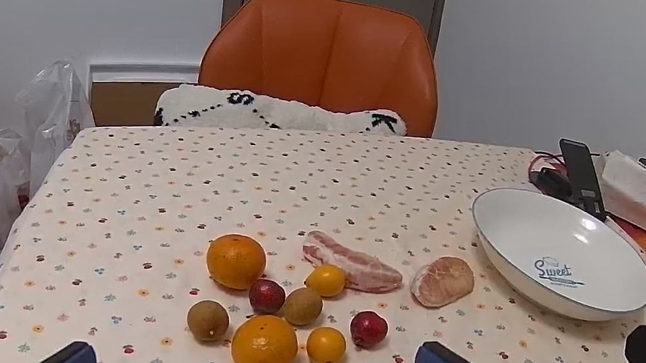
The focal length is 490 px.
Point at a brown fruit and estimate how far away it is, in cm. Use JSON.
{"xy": [206, 320], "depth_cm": 29.9}
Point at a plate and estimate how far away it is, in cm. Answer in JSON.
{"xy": [568, 261], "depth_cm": 42.5}
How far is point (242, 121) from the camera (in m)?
0.86
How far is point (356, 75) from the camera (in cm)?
92.8
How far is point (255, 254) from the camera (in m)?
0.34
